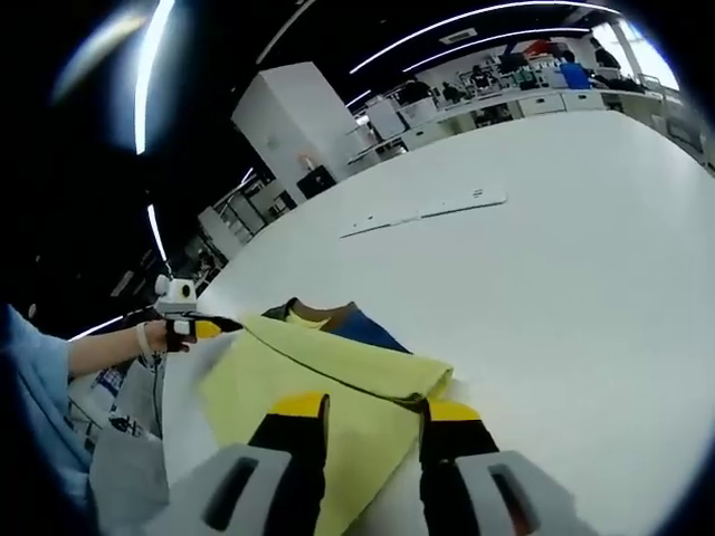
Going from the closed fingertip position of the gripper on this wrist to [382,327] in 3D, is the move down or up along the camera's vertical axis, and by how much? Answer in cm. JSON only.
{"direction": "up", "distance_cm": 2.3}

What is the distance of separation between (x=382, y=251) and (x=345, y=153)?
279.2cm

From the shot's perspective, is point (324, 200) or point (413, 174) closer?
point (413, 174)

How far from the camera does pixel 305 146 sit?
2336 mm

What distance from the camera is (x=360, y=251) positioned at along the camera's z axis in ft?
1.113

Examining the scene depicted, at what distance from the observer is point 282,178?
112.99 inches

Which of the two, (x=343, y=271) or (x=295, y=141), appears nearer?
(x=343, y=271)

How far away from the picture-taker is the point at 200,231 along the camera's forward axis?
468.8 centimetres

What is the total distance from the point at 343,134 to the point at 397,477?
10.550 feet

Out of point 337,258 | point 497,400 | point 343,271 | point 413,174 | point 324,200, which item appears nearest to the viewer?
point 497,400

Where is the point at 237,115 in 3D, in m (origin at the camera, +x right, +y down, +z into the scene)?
(-1.871, -2.409, 2.246)

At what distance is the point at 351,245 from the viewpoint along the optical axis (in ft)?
1.241

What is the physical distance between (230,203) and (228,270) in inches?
211.26

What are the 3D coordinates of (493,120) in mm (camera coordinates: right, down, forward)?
(2250, -3078, 3090)

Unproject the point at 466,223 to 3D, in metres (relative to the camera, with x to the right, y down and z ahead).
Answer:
(0.108, -0.072, 0.245)

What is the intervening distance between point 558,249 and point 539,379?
11.2 cm

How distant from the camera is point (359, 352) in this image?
0.169 metres

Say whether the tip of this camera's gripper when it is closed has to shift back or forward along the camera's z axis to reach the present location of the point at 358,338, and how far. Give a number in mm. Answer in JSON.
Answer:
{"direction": "forward", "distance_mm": 60}

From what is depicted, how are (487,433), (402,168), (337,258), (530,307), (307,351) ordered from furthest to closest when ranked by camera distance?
(402,168) > (337,258) > (307,351) > (530,307) > (487,433)

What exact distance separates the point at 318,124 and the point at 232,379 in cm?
294.8

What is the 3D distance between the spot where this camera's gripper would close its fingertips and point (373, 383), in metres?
0.020

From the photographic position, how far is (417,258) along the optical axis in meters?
0.247

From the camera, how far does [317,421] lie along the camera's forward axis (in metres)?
0.079

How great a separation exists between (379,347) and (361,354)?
15mm

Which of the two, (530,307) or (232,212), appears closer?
(530,307)

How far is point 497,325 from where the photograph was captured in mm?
138

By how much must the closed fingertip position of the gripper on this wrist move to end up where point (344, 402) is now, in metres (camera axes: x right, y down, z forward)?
(-0.029, 0.025, 0.021)
